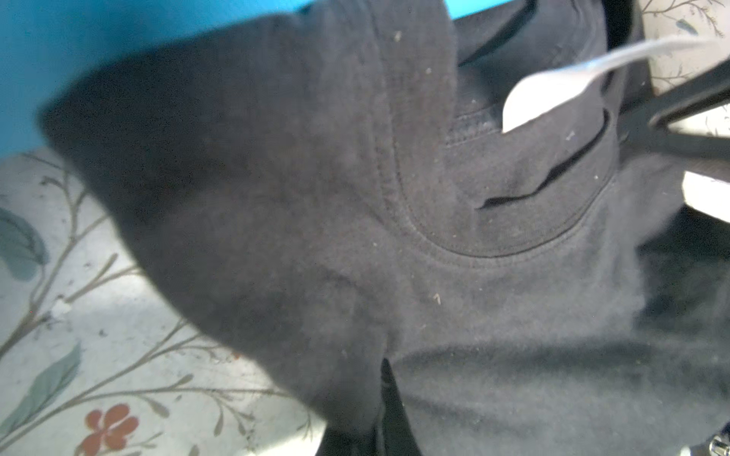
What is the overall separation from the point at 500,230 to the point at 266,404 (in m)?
0.113

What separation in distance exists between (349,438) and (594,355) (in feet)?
0.423

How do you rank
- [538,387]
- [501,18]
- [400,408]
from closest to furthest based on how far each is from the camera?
[400,408]
[501,18]
[538,387]

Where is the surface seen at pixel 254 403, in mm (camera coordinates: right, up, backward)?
(-42, -63, -98)

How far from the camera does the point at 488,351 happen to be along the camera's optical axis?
110 millimetres

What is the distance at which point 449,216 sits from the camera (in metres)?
0.095

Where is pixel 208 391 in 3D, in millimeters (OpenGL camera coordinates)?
(-57, -56, -93)

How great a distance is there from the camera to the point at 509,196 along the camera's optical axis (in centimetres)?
10.5

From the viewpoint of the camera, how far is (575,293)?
0.118 m

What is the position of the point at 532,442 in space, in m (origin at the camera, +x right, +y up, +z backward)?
(0.075, -0.090, -0.115)

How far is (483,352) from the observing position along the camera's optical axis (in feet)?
0.359

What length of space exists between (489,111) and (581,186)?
0.060 m

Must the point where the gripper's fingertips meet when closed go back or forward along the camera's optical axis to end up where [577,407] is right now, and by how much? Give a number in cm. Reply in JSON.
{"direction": "forward", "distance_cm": 2.6}

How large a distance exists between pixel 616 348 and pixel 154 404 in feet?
0.659

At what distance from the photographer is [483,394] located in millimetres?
110

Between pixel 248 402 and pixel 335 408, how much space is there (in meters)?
0.049

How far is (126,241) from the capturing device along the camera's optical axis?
8.5 centimetres

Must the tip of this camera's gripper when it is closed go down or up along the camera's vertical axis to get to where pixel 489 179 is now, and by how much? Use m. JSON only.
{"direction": "up", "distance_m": 0.068}

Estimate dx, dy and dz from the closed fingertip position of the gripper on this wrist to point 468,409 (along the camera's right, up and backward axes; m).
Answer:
(0.046, -0.023, -0.017)

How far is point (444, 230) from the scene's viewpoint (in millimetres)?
96

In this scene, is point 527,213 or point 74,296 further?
point 527,213

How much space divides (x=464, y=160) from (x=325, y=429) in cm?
8.8

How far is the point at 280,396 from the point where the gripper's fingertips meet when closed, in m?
0.035

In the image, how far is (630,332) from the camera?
0.422 ft

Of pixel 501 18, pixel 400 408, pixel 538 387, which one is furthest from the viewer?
pixel 538 387

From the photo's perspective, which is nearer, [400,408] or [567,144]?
[400,408]
